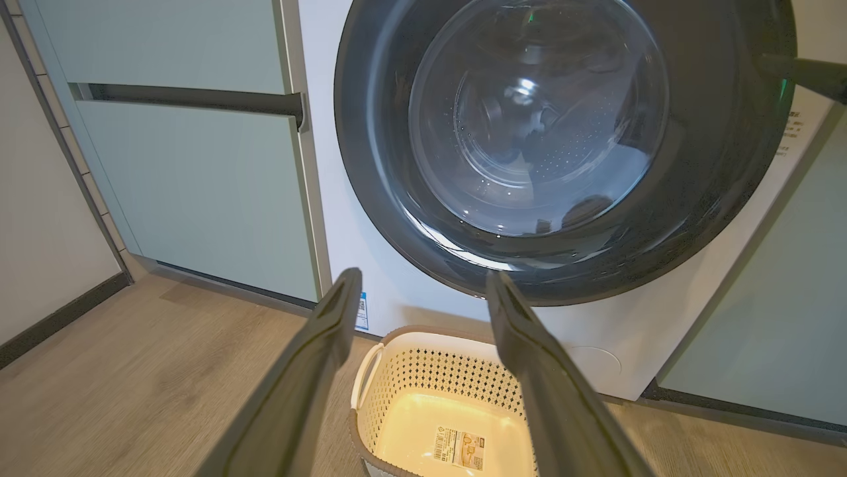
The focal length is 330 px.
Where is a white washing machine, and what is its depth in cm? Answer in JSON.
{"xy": [613, 103], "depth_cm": 35.3}
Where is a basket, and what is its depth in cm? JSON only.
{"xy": [439, 426], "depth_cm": 55.4}
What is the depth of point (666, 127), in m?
0.329
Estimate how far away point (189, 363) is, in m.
0.673
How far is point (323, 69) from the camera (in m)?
0.425
